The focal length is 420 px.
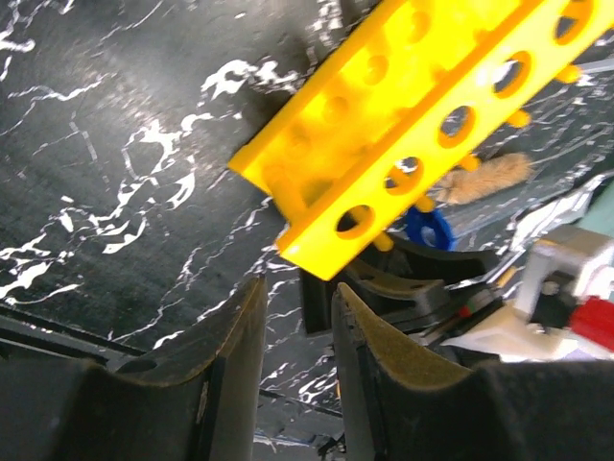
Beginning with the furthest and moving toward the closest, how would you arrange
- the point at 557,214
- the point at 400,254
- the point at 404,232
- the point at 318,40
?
the point at 557,214 > the point at 404,232 > the point at 400,254 > the point at 318,40

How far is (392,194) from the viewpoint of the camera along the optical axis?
0.202 metres

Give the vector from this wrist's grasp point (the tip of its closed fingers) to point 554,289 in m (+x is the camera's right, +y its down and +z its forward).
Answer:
(0.109, 0.006, 0.026)

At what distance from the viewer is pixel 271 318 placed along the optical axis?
377mm

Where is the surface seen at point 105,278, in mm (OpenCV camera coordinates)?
(-138, 32, 280)

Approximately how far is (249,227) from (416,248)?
11.8 centimetres

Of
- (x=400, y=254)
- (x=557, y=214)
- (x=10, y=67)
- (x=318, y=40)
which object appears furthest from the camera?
(x=557, y=214)

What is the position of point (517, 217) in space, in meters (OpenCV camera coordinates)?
(0.217, -0.013, 0.426)

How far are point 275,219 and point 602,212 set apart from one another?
37.7 centimetres

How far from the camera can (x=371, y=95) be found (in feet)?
0.825

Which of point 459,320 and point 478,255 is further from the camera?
point 478,255

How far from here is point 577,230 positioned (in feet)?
0.626

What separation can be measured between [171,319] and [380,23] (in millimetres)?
257

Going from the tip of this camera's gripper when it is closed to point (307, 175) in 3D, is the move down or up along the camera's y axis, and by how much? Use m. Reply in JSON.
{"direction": "up", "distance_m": 0.055}

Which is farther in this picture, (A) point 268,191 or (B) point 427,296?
(A) point 268,191

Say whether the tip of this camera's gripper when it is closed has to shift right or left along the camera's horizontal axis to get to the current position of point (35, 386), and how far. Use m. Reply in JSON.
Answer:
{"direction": "left", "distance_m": 0.018}

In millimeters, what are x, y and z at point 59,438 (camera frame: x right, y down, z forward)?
(-19, 16, 31)

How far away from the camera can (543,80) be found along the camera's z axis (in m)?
0.190

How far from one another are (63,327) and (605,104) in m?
0.482

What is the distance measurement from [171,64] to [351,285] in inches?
5.95

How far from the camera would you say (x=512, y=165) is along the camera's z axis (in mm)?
341

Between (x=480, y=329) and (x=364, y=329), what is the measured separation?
13.7cm

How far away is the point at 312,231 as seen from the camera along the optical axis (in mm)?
196

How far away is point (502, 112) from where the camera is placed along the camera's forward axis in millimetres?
194

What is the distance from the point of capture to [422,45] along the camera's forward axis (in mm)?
244

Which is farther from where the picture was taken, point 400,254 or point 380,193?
point 400,254

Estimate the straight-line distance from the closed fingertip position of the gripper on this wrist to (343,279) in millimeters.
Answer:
96
